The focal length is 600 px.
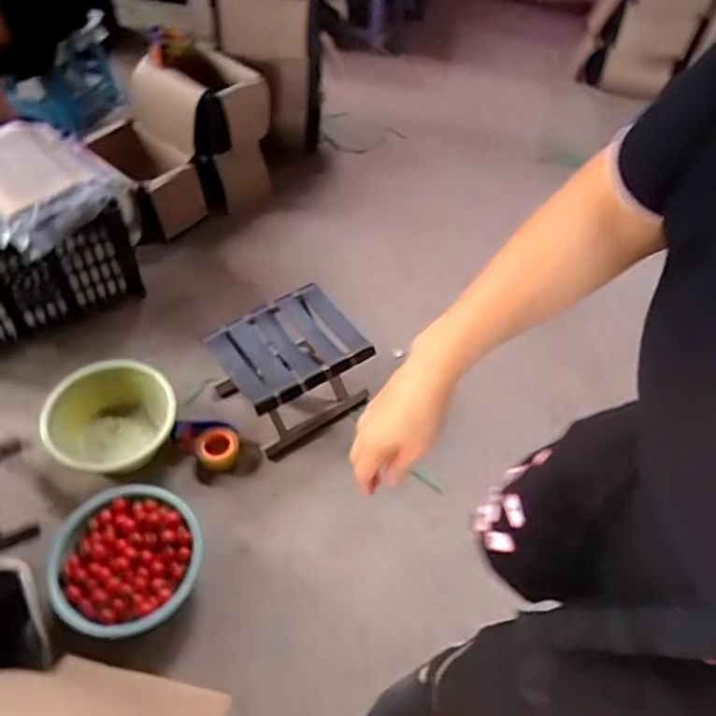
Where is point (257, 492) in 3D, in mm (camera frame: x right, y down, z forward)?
(-215, 287, 1278)

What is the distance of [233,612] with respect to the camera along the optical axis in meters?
1.103

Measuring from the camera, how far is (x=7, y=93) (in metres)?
1.823

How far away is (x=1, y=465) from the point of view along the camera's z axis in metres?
1.233

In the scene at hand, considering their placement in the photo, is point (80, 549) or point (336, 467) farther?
point (336, 467)

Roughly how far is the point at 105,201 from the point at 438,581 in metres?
1.068

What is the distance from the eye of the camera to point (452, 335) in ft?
1.594

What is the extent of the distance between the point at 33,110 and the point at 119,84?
1.181 feet

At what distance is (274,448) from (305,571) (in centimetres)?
28.1

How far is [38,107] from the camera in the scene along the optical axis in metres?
1.924

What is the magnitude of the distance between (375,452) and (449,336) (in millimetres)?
123

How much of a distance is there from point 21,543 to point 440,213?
5.242 feet

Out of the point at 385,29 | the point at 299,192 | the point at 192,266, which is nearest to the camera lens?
the point at 192,266

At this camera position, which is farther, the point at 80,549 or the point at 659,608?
the point at 80,549

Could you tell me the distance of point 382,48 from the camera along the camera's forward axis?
2.437 metres

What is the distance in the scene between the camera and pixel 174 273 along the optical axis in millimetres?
1637

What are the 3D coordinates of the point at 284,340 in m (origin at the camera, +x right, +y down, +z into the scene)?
(-0.178, -0.042, 1.450)

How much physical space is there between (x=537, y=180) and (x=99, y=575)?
6.435 ft

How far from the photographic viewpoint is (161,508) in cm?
113.6

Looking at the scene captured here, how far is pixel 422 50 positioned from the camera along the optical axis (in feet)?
8.492

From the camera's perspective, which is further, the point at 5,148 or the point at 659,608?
the point at 5,148

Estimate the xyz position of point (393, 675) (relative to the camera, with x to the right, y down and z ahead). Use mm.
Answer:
(63, 567, 1067)

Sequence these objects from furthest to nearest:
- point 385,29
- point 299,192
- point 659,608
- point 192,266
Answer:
point 385,29, point 299,192, point 192,266, point 659,608
